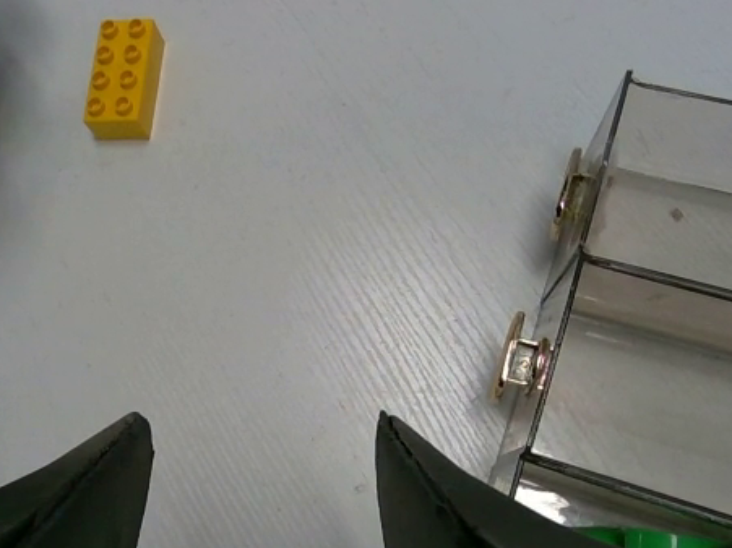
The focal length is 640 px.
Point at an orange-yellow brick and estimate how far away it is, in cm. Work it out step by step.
Location: (129, 54)
Edges: (115, 137), (133, 21)
Size in the image = sqrt((133 - 115)^2 + (137 - 21)^2) = 117 px
True size: about 6.6 cm
Depth = focal length * true size / size in the image = 640 * 6.6 / 117 = 36.1 cm
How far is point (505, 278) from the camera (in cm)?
30.4
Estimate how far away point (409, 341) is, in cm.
30.5
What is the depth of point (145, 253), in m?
0.338
